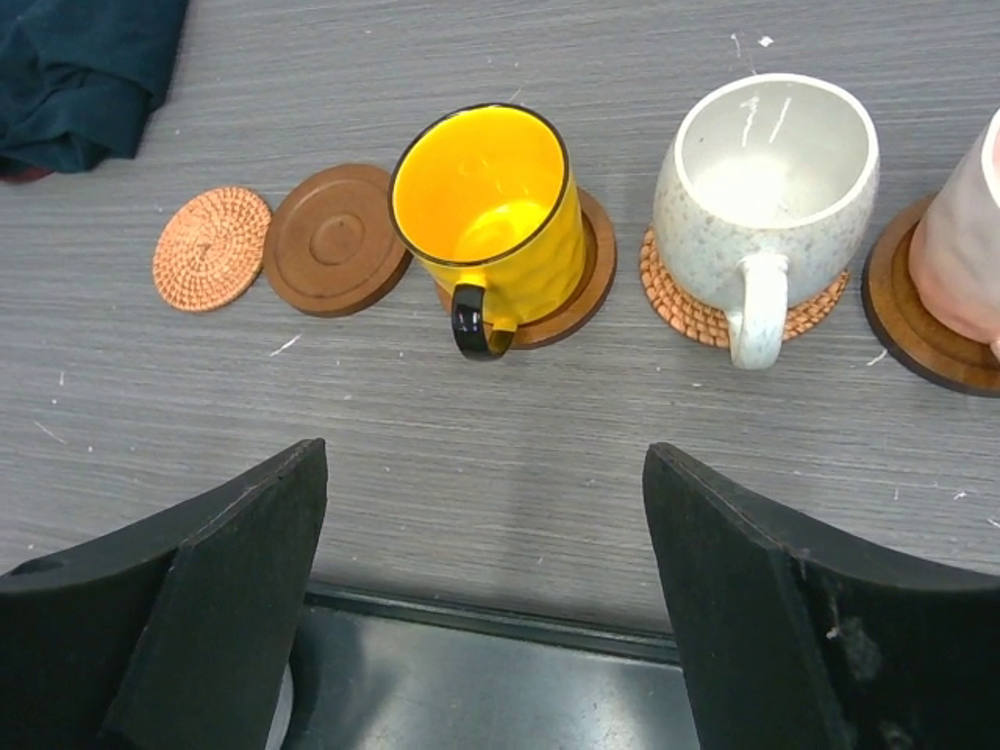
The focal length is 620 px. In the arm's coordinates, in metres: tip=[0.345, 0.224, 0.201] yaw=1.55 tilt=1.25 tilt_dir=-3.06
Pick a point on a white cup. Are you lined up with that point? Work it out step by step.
White cup: pixel (766, 180)
Going straight down, the gripper lands at: (585, 538)
Offset right in the picture ~ 0.103 m
Offset up in the picture ~ 0.159 m
Picture right, in the arm's axes = (cos(yaw), sin(yaw)) = (cos(1.55), sin(1.55)) = (0.021, 1.000)
Picture up, in the arm's axes = (-sin(yaw), cos(yaw)) = (-1.000, 0.021)
Move = offset right * picture right + offset up * picture up = 0.103 * (0.021, 1.000) + 0.159 * (-1.000, 0.021) = (-0.157, 0.106) m
Goal = tip + move = (0.345, 0.224) + (-0.157, 0.106) = (0.188, 0.330) m
Length of the move = sqrt((-0.157)**2 + 0.106**2) = 0.189 m
Lined up (within 0.02 m)? 0.189 >= 0.02, so no
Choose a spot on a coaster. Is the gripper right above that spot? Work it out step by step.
Coaster: pixel (596, 291)
Going straight down, the gripper lands at: (585, 538)
Offset right in the picture ~ 0.015 m
Offset up in the picture ~ 0.132 m
Picture right, in the arm's axes = (cos(yaw), sin(yaw)) = (cos(1.55), sin(1.55)) = (0.021, 1.000)
Picture up, in the arm's axes = (-sin(yaw), cos(yaw)) = (-1.000, 0.021)
Move = offset right * picture right + offset up * picture up = 0.015 * (0.021, 1.000) + 0.132 * (-1.000, 0.021) = (-0.132, 0.018) m
Goal = tip + move = (0.345, 0.224) + (-0.132, 0.018) = (0.213, 0.242) m
Length of the move = sqrt((-0.132)**2 + 0.018**2) = 0.133 m
Lined up (within 0.02 m)? 0.133 >= 0.02, so no
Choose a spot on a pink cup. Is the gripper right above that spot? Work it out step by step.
Pink cup: pixel (961, 250)
Going straight down, the gripper lands at: (585, 538)
Offset right in the picture ~ 0.167 m
Offset up in the picture ~ 0.100 m
Picture right, in the arm's axes = (cos(yaw), sin(yaw)) = (cos(1.55), sin(1.55)) = (0.021, 1.000)
Picture up, in the arm's axes = (-sin(yaw), cos(yaw)) = (-1.000, 0.021)
Move = offset right * picture right + offset up * picture up = 0.167 * (0.021, 1.000) + 0.100 * (-1.000, 0.021) = (-0.096, 0.169) m
Goal = tip + move = (0.345, 0.224) + (-0.096, 0.169) = (0.249, 0.393) m
Length of the move = sqrt((-0.096)**2 + 0.169**2) = 0.194 m
Lined up (within 0.02 m)? 0.194 >= 0.02, so no
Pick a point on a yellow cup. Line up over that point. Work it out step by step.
Yellow cup: pixel (485, 203)
Going straight down, the gripper lands at: (585, 538)
Offset right in the picture ~ -0.043 m
Offset up in the picture ~ 0.185 m
Picture right, in the arm's axes = (cos(yaw), sin(yaw)) = (cos(1.55), sin(1.55)) = (0.021, 1.000)
Picture up, in the arm's axes = (-sin(yaw), cos(yaw)) = (-1.000, 0.021)
Move = offset right * picture right + offset up * picture up = -0.043 * (0.021, 1.000) + 0.185 * (-1.000, 0.021) = (-0.186, -0.039) m
Goal = tip + move = (0.345, 0.224) + (-0.186, -0.039) = (0.159, 0.185) m
Length of the move = sqrt((-0.186)**2 + (-0.039)**2) = 0.190 m
Lined up before the move (within 0.02 m)? 0.190 >= 0.02, so no
